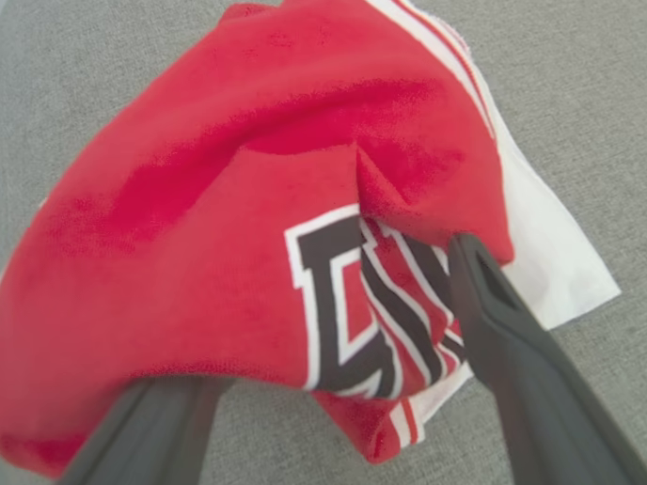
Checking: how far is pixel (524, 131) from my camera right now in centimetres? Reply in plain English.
The scene depth at pixel (524, 131) is 21.5 cm.
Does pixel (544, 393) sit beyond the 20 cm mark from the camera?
no
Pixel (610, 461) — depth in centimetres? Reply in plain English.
In camera coordinates, pixel (610, 461) has a depth of 5.9 cm.
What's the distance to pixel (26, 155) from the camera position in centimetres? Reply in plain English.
Pixel (26, 155) has a depth from the camera of 19.2 cm.
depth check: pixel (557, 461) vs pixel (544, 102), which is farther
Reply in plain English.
In this photo, of pixel (557, 461) and pixel (544, 102), the more distant one is pixel (544, 102).
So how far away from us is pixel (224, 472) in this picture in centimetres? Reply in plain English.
The distance between the camera and pixel (224, 472) comes out to 15.1 cm.
